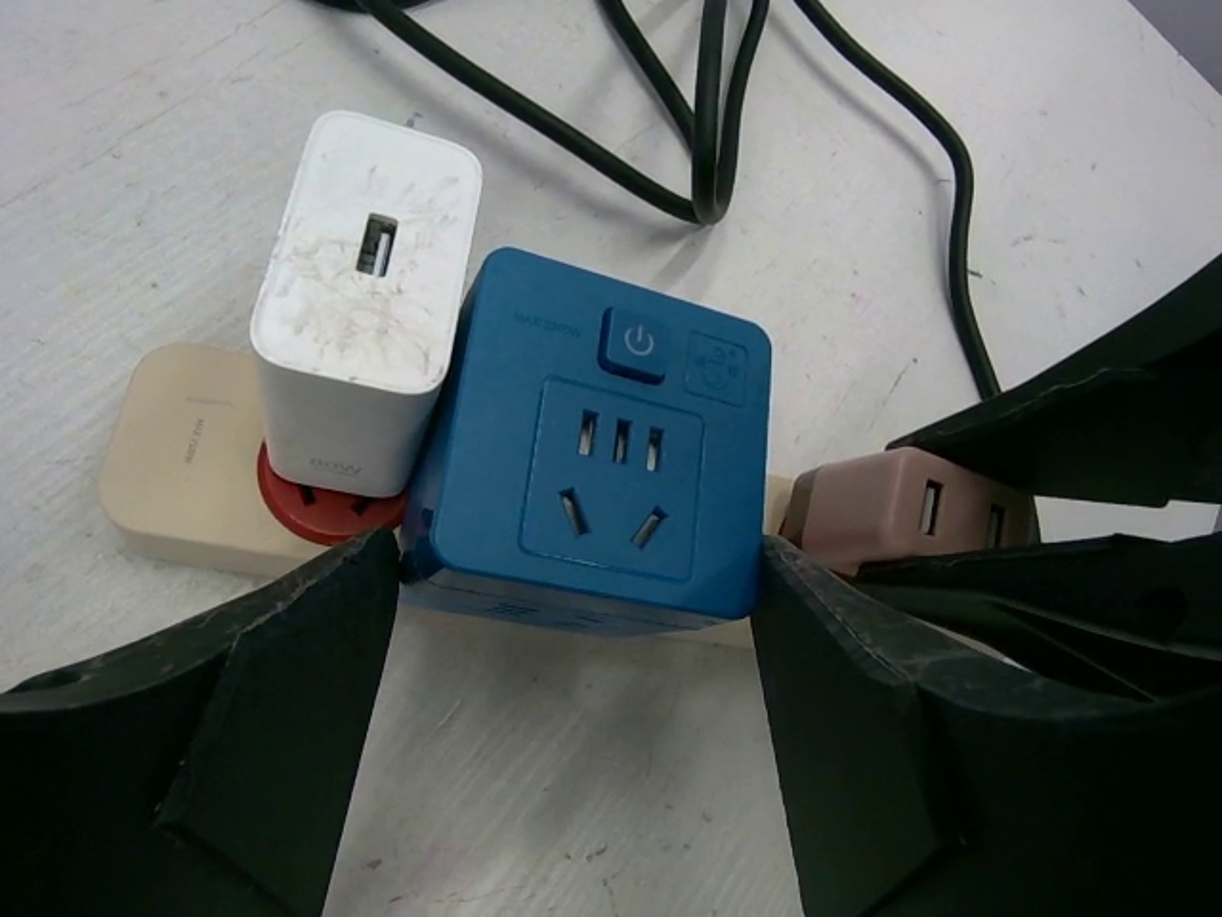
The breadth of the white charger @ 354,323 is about 0.031 m.
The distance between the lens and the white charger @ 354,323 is 0.123 m.
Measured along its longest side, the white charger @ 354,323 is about 0.077 m.
